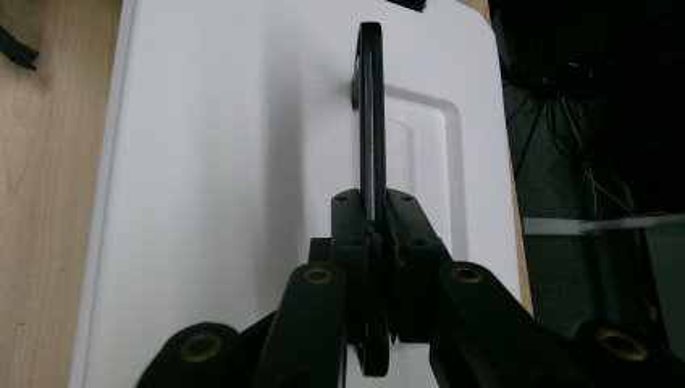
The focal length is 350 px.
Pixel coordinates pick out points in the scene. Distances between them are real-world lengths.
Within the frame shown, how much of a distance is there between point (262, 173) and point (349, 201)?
0.092 m

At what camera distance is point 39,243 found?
22.8 cm

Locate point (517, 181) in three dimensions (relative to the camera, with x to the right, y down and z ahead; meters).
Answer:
(0.670, -0.045, 1.334)

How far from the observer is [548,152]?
4.730 feet

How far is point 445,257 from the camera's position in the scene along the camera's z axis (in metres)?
0.077

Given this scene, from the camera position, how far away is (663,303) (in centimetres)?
120.7

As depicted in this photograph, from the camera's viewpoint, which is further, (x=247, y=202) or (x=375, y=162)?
(x=247, y=202)

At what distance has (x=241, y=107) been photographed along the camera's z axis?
18.8 centimetres

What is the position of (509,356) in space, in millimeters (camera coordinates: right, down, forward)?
(24, 24, 50)

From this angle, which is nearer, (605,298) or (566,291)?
(566,291)

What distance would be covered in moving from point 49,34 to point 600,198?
1.854 metres

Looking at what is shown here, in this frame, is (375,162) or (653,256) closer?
(375,162)

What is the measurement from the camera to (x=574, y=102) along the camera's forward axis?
1.586m

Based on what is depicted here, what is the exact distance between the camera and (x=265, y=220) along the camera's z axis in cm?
18.3

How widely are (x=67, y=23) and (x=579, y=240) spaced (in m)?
1.702

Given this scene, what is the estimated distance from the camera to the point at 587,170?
152.0 cm

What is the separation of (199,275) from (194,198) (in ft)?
0.121

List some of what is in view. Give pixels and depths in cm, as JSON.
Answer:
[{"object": "lid", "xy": [243, 162], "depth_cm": 18.3}]
